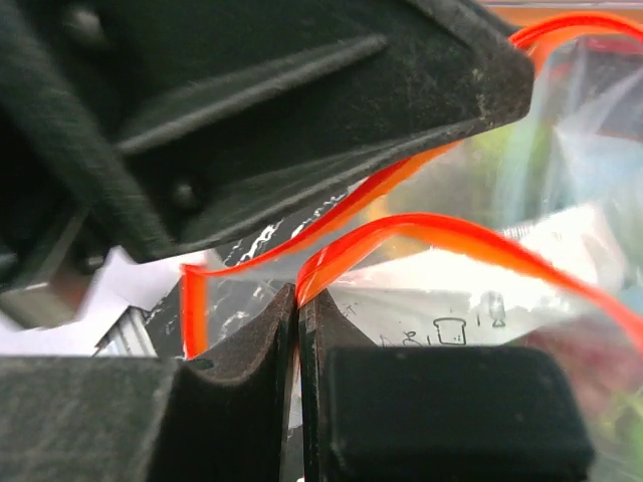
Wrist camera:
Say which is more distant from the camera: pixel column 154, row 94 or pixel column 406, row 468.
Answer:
pixel column 154, row 94
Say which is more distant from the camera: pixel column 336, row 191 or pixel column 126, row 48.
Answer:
pixel column 336, row 191
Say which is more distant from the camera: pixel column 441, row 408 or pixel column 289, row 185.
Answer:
pixel column 289, row 185
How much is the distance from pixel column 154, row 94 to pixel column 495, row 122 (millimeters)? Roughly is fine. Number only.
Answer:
68
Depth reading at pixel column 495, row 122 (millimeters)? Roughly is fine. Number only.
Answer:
84
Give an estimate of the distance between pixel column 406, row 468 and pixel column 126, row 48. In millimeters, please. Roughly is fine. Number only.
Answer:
68
